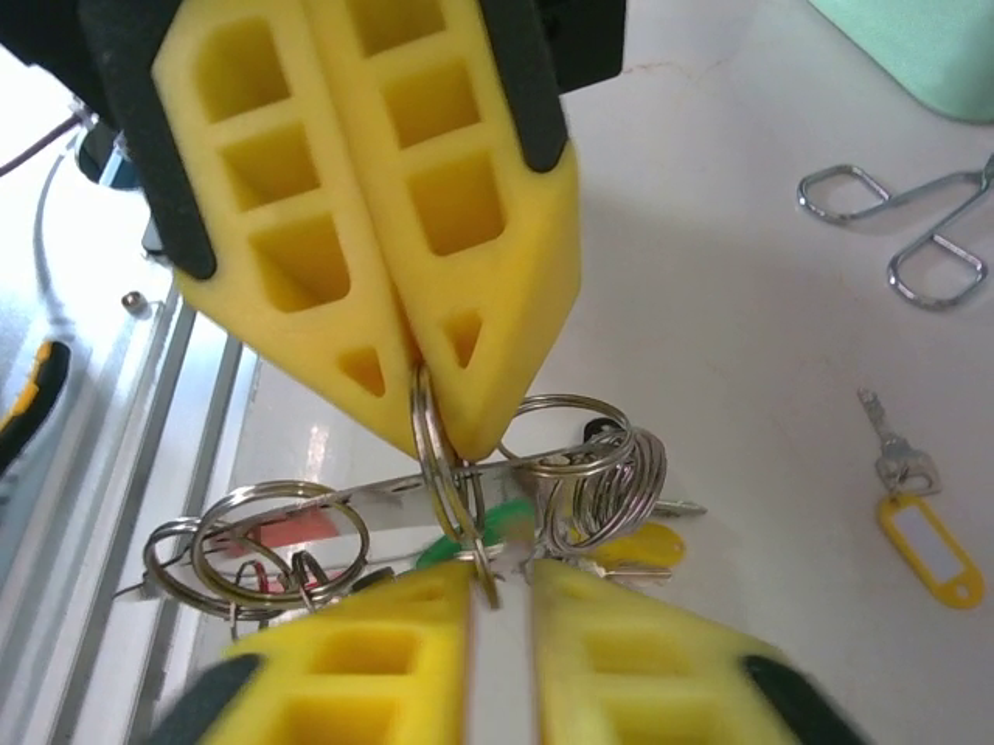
### how far is the key at [906, 469] away from the gripper tips
Measure in millimeters.
249 mm away.

### Determine if the end effector, advanced 54 mm along its pointing direction, would still be short of the yellow tag at [940, 562]. (yes/no)
yes

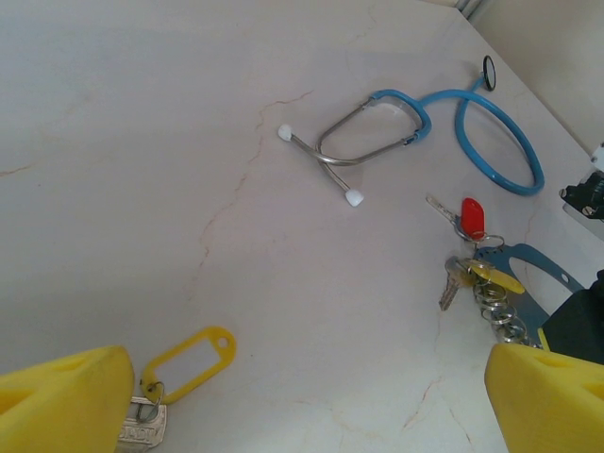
### how far is the yellow tag at [204, 354] away from the gripper tips
Measure in millimeters.
110 mm away.

### Determine if the end effector, advanced 500 mm along its pointing direction, would still be short of the red tag at [473, 212]. (yes/no)
no

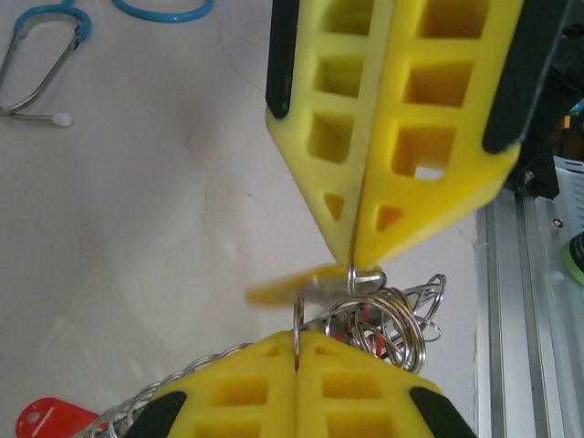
### how far is the red tag at [49, 417] away from the gripper tips
Measure in millimeters.
177 mm away.

### Determine if the end effector, advanced 800 mm along its pointing direction, would still be short of the stethoscope at [27, 23]. (yes/no)
no

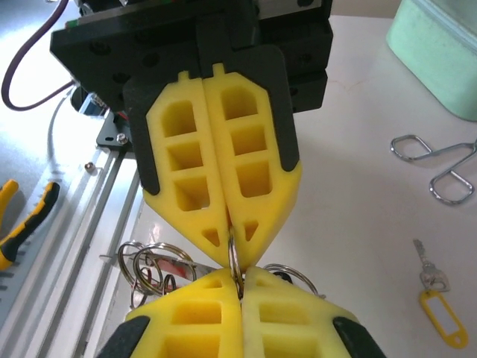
### how far is the yellow tag at [451, 330] away from the gripper tips
Measure in millimeters.
263 mm away.

### Determine if the end effector, advanced 300 mm along its pointing direction, would still be short of the key at [433, 277]. (yes/no)
no

